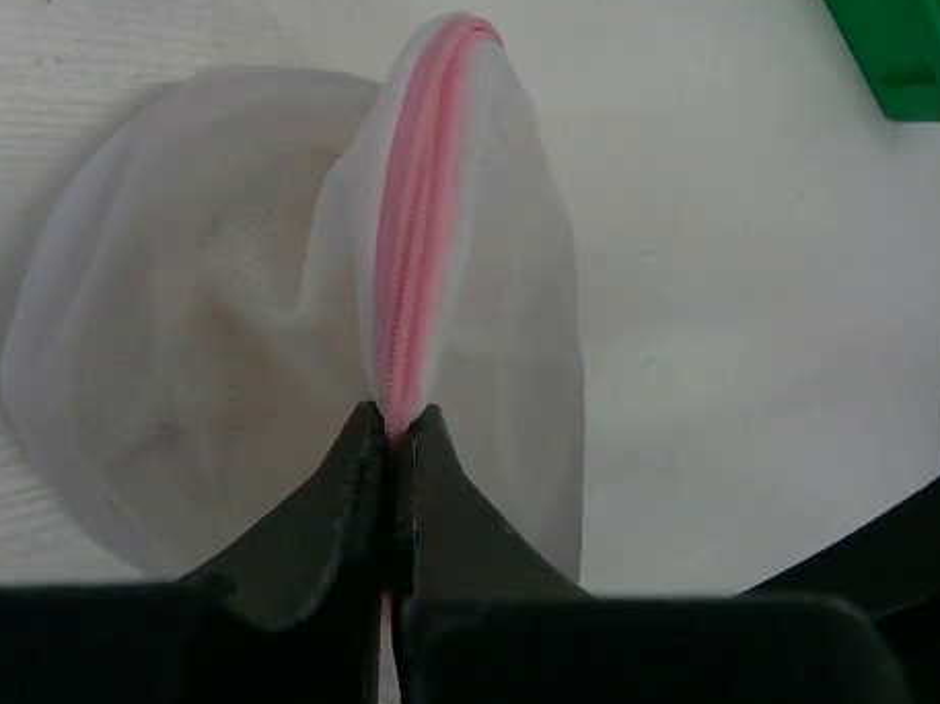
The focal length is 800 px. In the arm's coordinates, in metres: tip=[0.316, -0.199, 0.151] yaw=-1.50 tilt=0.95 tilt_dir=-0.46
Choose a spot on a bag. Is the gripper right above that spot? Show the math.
Bag: at (288, 248)
Where the gripper would land: (177, 328)
Error right in the picture: about 0.038 m
Error up in the picture: about 0.025 m
Picture right, in the arm's axes = (cos(yaw), sin(yaw)) = (cos(-1.50), sin(-1.50)) = (0.071, -0.997)
Picture up, in the arm's axes = (-sin(yaw), cos(yaw)) = (0.997, 0.071)
Move = error right * picture right + error up * picture up = 0.038 * (0.071, -0.997) + 0.025 * (0.997, 0.071) = (0.028, -0.036) m
New position = tip + move = (0.316, -0.199) + (0.028, -0.036) = (0.344, -0.235) m
Distance to move = sqrt(0.028^2 + (-0.036)^2) = 0.046 m
Lined up (within 0.02 m)? 0.046 >= 0.02, so no
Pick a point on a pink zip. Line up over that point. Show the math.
Pink zip: at (422, 188)
Where the gripper would land: (177, 328)
Error right in the picture: about 0.000 m
Error up in the picture: about 0.040 m
Picture right, in the arm's axes = (cos(yaw), sin(yaw)) = (cos(-1.50), sin(-1.50)) = (0.071, -0.997)
Picture up, in the arm's axes = (-sin(yaw), cos(yaw)) = (0.997, 0.071)
Move = error right * picture right + error up * picture up = 0.000 * (0.071, -0.997) + 0.040 * (0.997, 0.071) = (0.040, 0.003) m
New position = tip + move = (0.316, -0.199) + (0.040, 0.003) = (0.356, -0.196) m
Distance to move = sqrt(0.040^2 + 0.003^2) = 0.040 m
Lined up already (within 0.02 m)? 0.040 >= 0.02, so no
